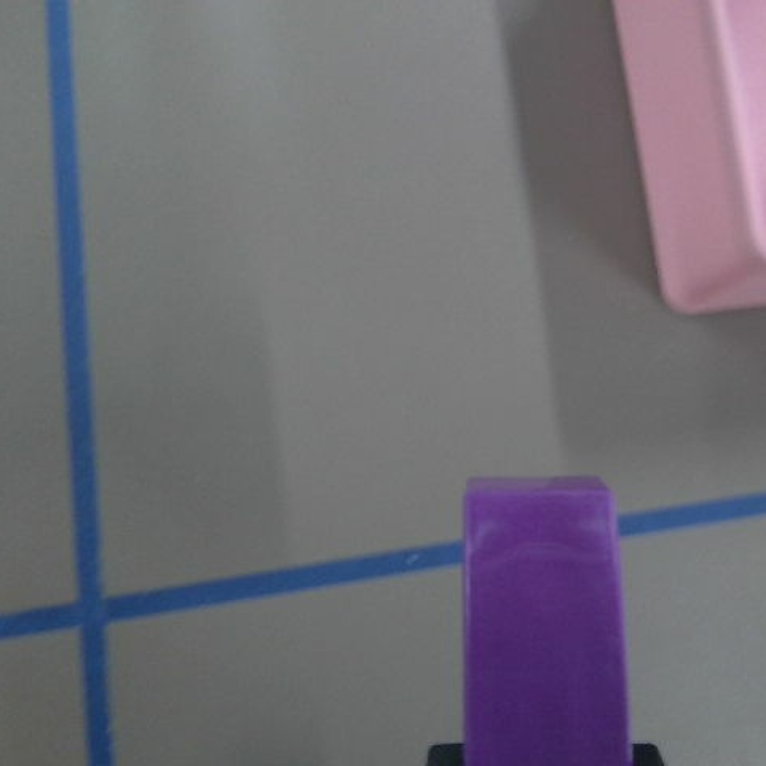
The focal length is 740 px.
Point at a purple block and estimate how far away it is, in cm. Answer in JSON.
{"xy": [546, 661], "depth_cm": 14.0}
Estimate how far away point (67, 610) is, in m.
0.297
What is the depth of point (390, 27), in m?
0.353
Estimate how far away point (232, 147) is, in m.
0.333
